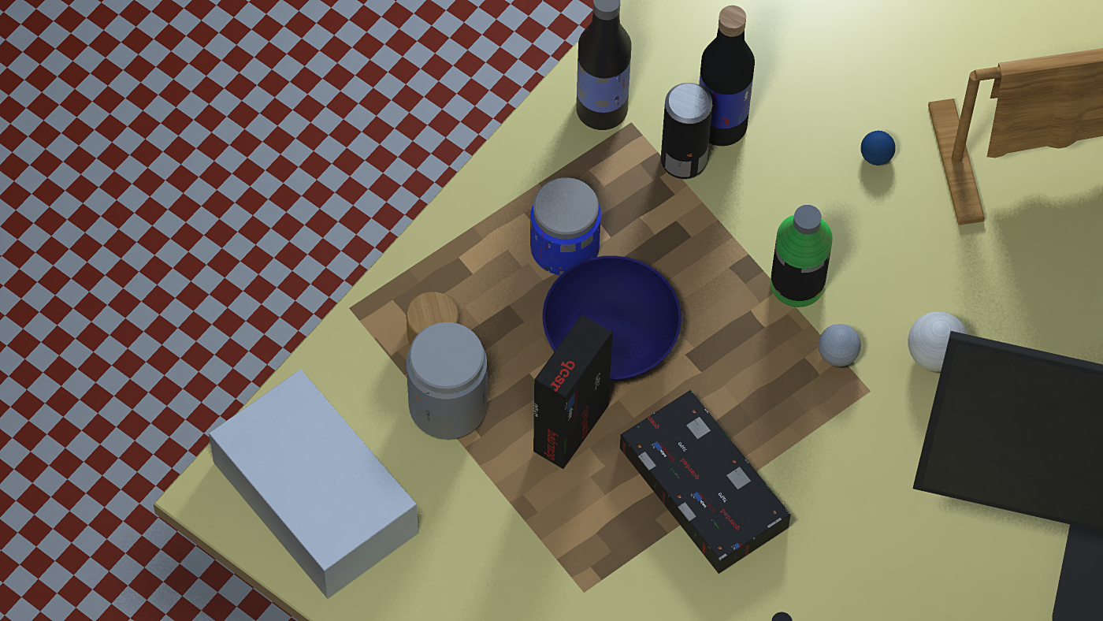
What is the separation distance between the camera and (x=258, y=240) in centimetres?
479.7

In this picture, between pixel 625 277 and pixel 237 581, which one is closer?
pixel 625 277

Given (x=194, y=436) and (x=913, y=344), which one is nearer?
(x=913, y=344)

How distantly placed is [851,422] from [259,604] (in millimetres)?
974

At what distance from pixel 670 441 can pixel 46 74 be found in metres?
1.408

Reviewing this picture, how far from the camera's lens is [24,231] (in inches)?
188.95

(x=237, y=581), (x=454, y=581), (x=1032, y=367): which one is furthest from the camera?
(x=237, y=581)

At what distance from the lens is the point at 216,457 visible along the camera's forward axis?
12.699ft

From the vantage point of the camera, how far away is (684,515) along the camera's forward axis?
12.590 feet

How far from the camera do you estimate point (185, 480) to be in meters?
3.889

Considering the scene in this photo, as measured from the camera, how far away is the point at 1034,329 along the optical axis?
3.986 meters

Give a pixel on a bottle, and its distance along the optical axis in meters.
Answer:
(728, 77), 3.961 meters

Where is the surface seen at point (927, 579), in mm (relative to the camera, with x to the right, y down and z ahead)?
(407, 291, 3844)

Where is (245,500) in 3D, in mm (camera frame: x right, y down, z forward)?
(-334, 206, 3875)

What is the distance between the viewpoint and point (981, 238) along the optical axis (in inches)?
158.99

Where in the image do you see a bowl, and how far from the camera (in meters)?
[618,309], 3.987 meters

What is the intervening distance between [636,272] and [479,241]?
0.187 m

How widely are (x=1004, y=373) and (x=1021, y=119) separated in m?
0.578

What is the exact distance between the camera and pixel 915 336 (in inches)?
154.35
